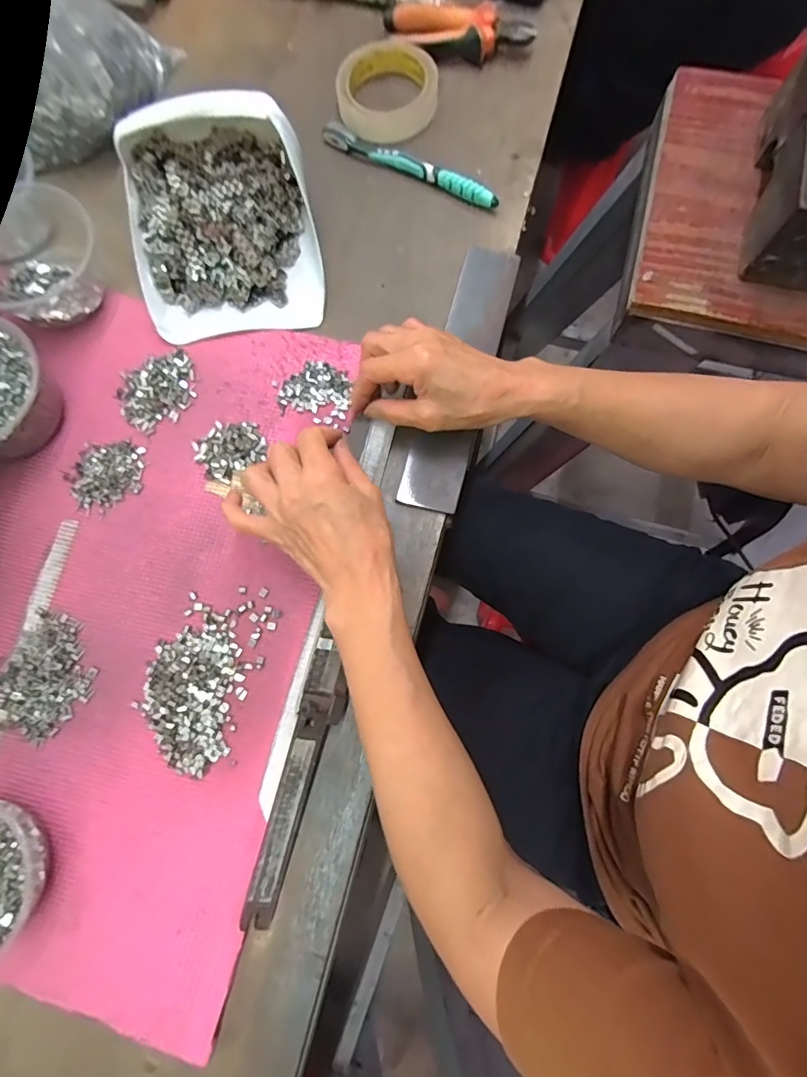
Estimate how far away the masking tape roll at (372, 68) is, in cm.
47.4
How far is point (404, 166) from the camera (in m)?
0.448
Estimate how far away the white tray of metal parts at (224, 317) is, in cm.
40.8
